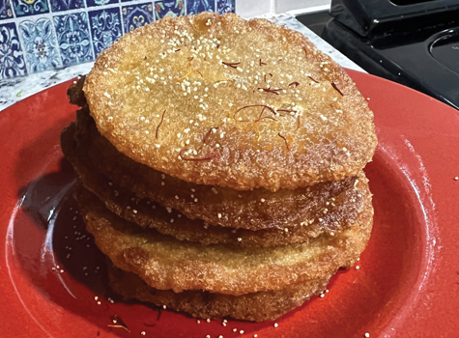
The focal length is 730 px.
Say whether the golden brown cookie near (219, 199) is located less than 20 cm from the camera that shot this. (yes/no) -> no
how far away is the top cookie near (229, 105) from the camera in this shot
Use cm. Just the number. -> 33.1
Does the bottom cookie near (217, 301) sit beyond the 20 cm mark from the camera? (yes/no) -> yes
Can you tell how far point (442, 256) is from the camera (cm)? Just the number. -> 35.2
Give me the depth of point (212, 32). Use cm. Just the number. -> 38.5
